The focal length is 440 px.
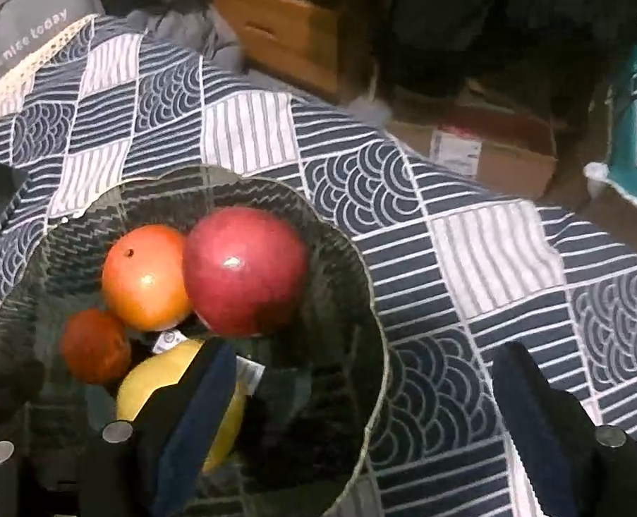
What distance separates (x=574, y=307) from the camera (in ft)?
0.783

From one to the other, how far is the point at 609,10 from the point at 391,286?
419 mm

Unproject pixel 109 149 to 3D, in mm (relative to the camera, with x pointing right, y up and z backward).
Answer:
(-187, 93, -347)

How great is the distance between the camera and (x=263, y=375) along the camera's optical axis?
251 millimetres

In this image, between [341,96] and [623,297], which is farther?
[341,96]

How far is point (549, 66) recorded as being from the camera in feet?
1.652

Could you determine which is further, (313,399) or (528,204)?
(528,204)

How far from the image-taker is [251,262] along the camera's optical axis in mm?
218

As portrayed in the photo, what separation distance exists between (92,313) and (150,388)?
74 millimetres

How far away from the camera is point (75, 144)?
13.93 inches

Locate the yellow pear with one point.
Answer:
[153,380]

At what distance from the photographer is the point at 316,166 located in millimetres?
311

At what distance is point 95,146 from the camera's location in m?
0.350

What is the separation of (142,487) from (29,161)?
39.7cm

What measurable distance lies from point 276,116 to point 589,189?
0.330 metres

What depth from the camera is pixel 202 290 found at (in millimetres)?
221

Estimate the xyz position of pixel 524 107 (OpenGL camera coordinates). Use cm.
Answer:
(33.9, 25.0, -63.4)

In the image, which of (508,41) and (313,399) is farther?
(508,41)
